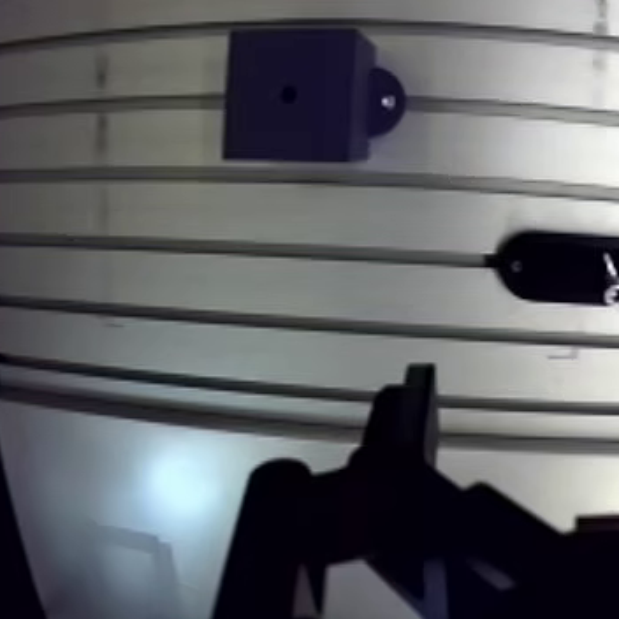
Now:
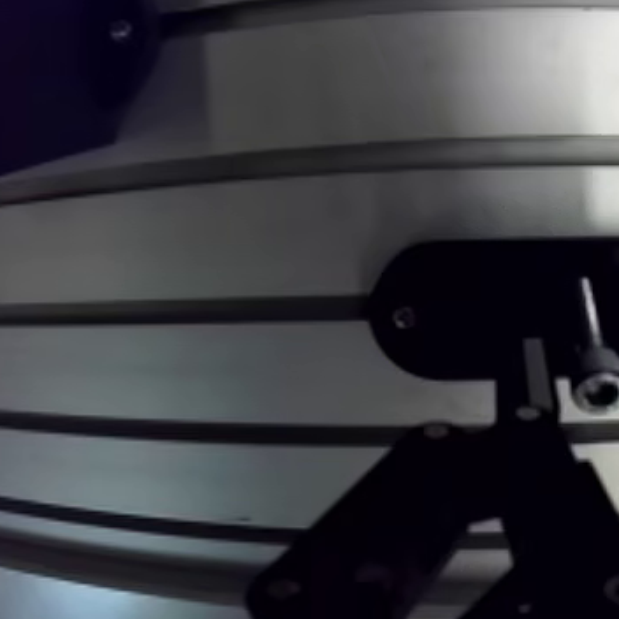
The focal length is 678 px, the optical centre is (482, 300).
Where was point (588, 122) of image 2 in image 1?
[613, 180]
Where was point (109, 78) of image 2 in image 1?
[377, 124]
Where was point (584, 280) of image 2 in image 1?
[606, 254]
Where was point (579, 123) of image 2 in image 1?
[609, 181]
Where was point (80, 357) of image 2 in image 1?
[311, 279]
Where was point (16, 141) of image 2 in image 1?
[353, 147]
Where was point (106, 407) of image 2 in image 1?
[321, 311]
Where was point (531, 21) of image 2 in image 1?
[591, 130]
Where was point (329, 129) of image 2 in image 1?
[489, 170]
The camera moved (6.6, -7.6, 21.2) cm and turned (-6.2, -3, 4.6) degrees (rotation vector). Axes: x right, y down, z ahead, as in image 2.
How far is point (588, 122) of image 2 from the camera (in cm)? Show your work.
Match in image 1: (613, 180)
Lens distortion: too large to triangulate
Estimated depth ~ 20.2 cm
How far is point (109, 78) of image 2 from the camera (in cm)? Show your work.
Match in image 1: (377, 124)
Lens distortion: too large to triangulate
Estimated depth ~ 18.7 cm
